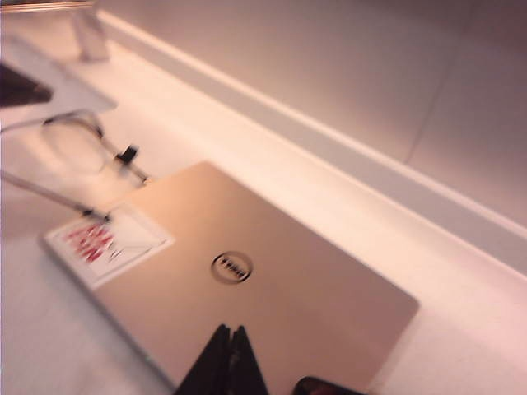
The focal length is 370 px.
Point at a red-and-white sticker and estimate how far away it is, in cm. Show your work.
Position in the image: (108, 239)
Endpoints: (66, 264), (148, 217)
Span in pixels = sqrt((148 - 66)^2 + (264 - 217)^2) = 95 px
Actual span ≈ 9.3 cm
Distance from the camera = focal length * actual span / span in pixels = 370 * 9.3 / 95 = 36.2 cm
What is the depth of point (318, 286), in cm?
37.9
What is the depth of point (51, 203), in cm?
43.9
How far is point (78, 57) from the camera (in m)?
0.766
